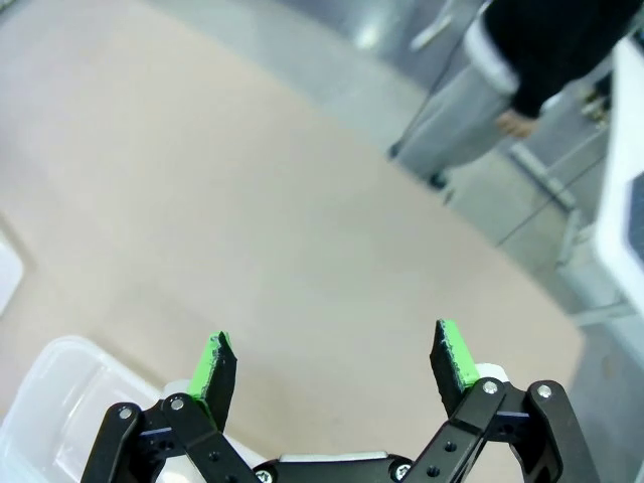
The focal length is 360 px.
How far does pixel (100, 287) lie from the point of view of this shot? Roughly is fine. -> 36 centimetres
From the camera, how far is pixel (608, 331)? Roughly is fine. -> 155 centimetres
Check whether the distance from the camera to pixel (100, 177) is below 80 centimetres. -> yes
Tell me which of pixel (625, 359) and pixel (299, 265) sits nearer to the lens. -> pixel (299, 265)
Going by depth from the camera, is pixel (97, 248) the nearer one relative to pixel (343, 168)? -> yes
Estimate the true distance between pixel (608, 331) and pixel (97, 248). Roughly is fine. -> 224 centimetres
